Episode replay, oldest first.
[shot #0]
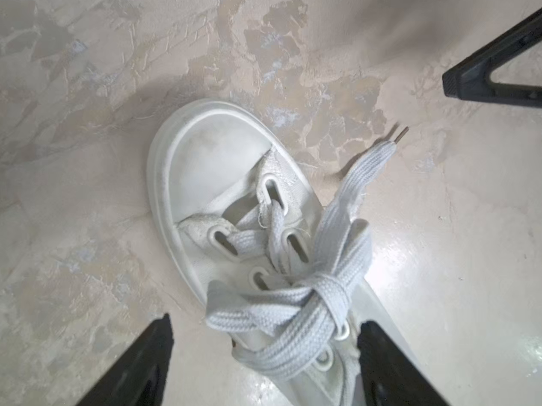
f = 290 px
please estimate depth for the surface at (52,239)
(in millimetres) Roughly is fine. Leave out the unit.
182
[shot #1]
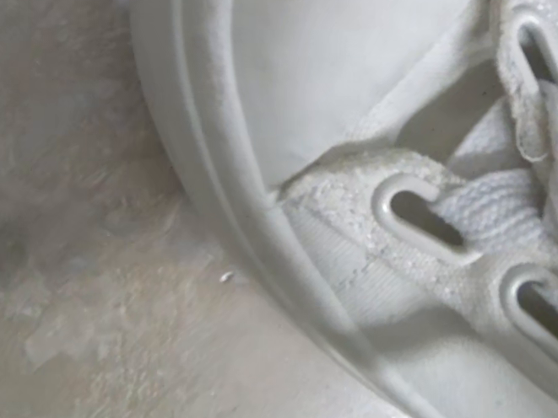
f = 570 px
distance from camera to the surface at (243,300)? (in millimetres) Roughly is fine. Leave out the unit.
156
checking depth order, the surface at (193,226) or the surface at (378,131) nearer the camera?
surface at (378,131)
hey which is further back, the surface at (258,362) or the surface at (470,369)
surface at (258,362)
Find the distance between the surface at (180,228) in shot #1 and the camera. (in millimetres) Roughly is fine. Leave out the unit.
151
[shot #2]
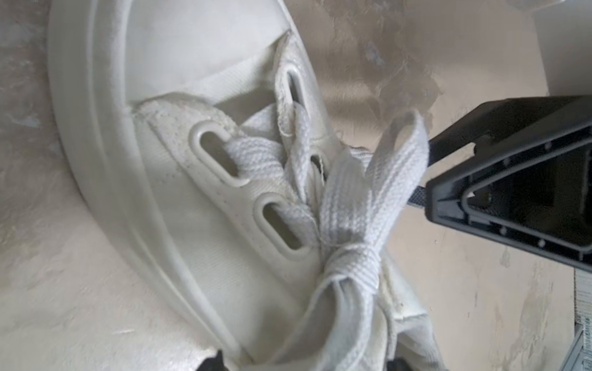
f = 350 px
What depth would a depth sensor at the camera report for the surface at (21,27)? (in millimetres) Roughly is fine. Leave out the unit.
122
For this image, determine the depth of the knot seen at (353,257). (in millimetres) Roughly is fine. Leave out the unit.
114
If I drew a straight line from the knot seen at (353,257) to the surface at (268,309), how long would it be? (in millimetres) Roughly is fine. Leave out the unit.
36
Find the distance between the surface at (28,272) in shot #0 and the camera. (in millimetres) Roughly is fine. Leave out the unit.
180
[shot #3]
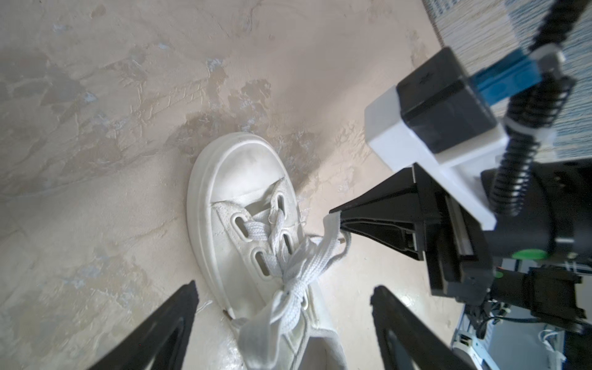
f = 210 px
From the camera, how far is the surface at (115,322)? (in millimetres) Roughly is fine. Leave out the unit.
161
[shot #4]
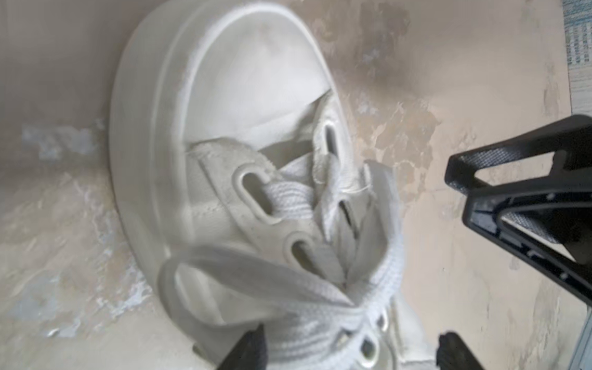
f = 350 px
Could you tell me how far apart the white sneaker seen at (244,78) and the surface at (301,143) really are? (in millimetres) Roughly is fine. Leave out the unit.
34
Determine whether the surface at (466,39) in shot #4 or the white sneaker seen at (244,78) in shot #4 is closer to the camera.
white sneaker seen at (244,78) in shot #4
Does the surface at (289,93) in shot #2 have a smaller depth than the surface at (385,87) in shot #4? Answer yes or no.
yes
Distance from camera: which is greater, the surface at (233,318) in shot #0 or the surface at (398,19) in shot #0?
surface at (398,19) in shot #0
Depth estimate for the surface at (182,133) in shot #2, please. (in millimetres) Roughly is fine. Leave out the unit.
111
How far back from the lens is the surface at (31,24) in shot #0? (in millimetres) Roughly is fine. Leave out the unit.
171
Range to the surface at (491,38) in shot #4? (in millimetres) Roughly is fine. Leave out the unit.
349
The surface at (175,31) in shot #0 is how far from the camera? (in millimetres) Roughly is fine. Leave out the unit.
193
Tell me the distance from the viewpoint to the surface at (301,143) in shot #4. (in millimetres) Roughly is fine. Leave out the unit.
147
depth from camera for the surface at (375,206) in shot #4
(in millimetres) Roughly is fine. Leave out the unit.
153
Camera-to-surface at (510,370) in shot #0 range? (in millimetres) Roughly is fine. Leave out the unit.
283
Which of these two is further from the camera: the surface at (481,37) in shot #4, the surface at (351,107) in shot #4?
surface at (481,37) in shot #4
